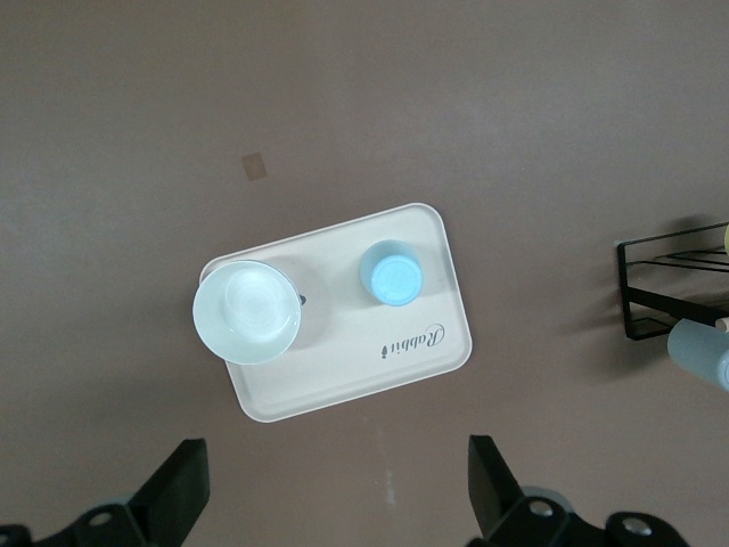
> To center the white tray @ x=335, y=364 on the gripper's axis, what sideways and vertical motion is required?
Left by 1.3 inches; down by 3.3 inches.
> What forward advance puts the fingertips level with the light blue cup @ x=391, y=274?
About 12.1 inches.
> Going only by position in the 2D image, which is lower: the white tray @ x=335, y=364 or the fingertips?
The fingertips.
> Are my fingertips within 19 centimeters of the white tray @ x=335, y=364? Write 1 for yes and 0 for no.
0
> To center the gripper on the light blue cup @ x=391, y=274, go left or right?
Right.
